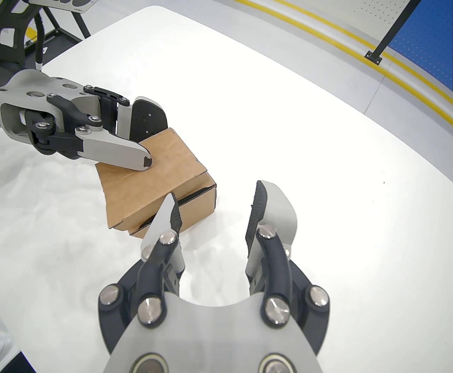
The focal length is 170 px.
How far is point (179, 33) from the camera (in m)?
0.363
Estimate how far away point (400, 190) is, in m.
0.248
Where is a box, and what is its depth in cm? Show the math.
Position in the image: (134, 194)
Endpoints: (106, 214), (202, 165)
Apparent size = √((202 − 106)² + (214 − 165)²) = 108 px
Actual size ≈ 8.5 cm
Distance = focal length × actual size / apparent size = 170 × 8.5 / 108 = 13.4 cm
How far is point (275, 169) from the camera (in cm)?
25.5
